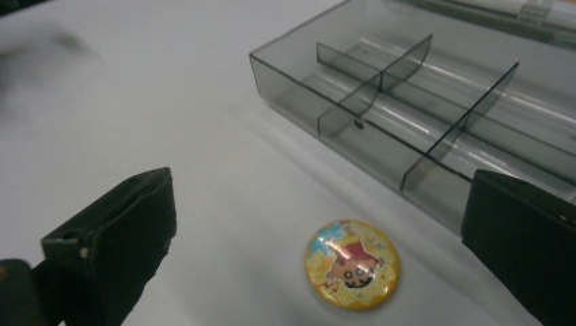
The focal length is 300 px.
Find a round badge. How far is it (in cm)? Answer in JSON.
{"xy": [352, 261], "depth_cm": 14.0}
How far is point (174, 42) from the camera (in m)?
0.308
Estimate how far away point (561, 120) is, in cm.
17.9
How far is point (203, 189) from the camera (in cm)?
18.4
